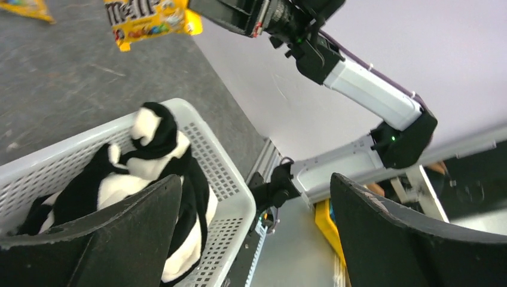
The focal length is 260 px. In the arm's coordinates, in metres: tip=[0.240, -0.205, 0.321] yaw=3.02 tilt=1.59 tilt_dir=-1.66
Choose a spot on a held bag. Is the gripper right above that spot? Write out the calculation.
Held bag: at (149, 15)
Where the gripper would land: (52, 275)
Error right in the image ≈ -0.079 m, after correcting for the viewing angle (in raw pixels, the point is right of the landing spot)
Error up in the image ≈ 0.227 m
Image right, in the arm's axes = (cos(yaw), sin(yaw)) = (cos(3.02), sin(3.02)) = (-0.993, 0.121)
Image up, in the arm's axes = (-sin(yaw), cos(yaw)) = (-0.121, -0.993)
Move = error right * image right + error up * image up = -0.079 * (-0.993, 0.121) + 0.227 * (-0.121, -0.993) = (0.051, -0.235) m
Target = tip + move = (0.240, -0.205) + (0.051, -0.235) = (0.291, -0.440) m
Length of the move = sqrt(0.051^2 + (-0.235)^2) = 0.240 m
Lined up (within 0.02 m)? 0.240 >= 0.02, so no
